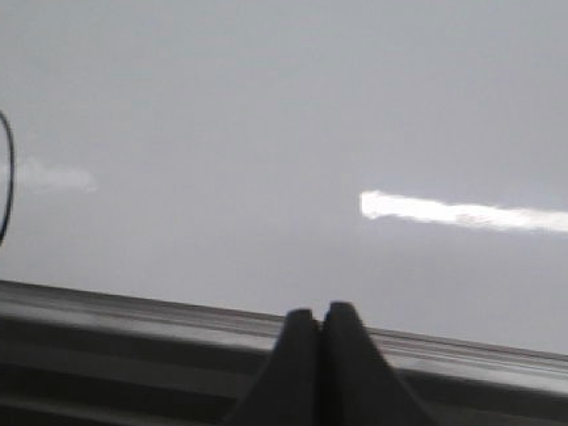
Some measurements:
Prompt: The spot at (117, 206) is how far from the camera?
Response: I'd say 345mm.

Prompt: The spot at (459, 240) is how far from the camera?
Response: I'd say 301mm.

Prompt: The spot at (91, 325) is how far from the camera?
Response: I'd say 339mm.

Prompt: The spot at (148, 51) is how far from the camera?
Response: I'd say 340mm.

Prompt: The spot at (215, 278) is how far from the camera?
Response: I'd say 331mm.

